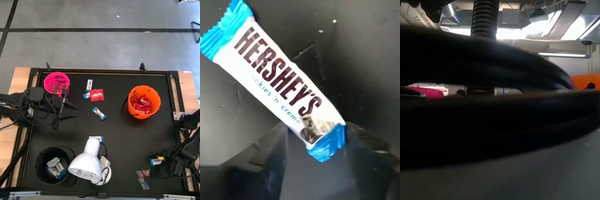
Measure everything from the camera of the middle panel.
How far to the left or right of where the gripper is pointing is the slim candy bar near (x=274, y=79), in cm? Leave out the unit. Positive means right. -2.3
